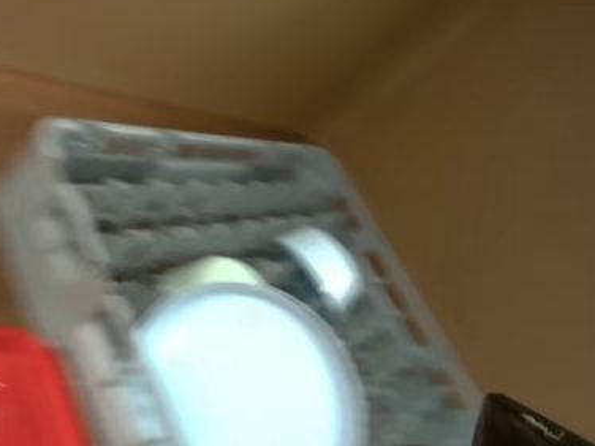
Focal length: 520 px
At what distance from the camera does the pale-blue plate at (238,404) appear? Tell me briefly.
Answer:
Somewhere near 413 mm.
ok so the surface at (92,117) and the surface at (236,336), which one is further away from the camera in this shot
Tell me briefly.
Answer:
The surface at (92,117), I'd say.
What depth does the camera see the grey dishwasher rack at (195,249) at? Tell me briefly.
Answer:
The camera is 497 mm from the grey dishwasher rack at (195,249).
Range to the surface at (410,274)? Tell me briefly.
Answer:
I'd say 906 mm.
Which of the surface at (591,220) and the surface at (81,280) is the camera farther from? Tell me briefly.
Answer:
It would be the surface at (591,220).
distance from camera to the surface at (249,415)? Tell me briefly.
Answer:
413 mm from the camera.
